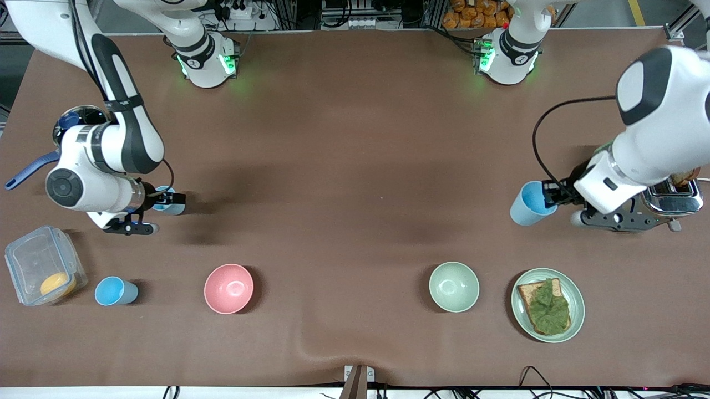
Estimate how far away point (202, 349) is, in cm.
98.9
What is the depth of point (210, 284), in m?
1.02
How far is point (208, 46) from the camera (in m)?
1.16
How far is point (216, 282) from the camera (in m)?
1.03
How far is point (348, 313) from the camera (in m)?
1.01
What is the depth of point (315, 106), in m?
1.24
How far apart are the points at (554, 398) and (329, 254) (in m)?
0.69
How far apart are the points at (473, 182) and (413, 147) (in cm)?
21.8
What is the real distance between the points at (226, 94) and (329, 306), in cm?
80.5
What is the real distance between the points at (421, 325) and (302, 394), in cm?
36.1
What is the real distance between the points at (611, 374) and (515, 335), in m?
0.25
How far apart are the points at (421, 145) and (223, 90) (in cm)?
71.2
